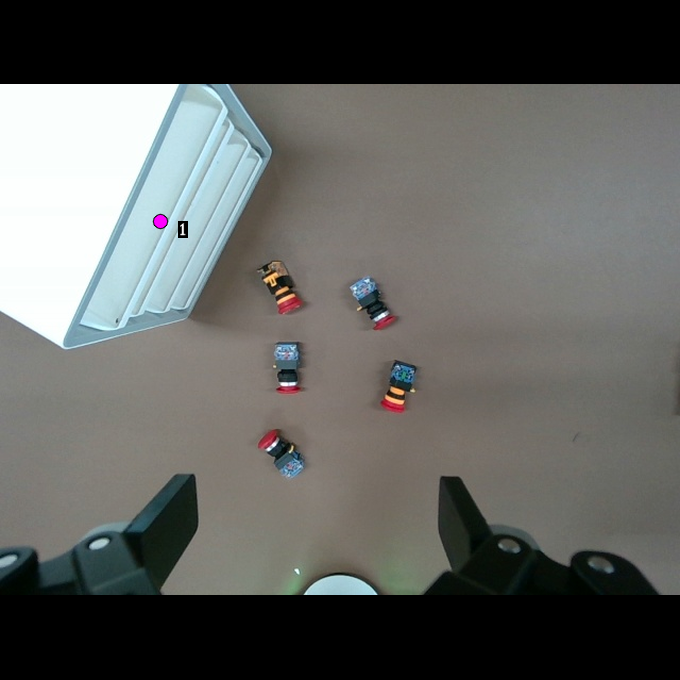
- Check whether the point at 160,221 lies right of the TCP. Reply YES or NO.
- NO
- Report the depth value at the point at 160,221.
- From the look of it, the point at 160,221 is 16.2 inches from the camera.
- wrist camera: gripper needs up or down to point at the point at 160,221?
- To aim directly at the point at 160,221, the end effector must shift, in its own camera frame, up.
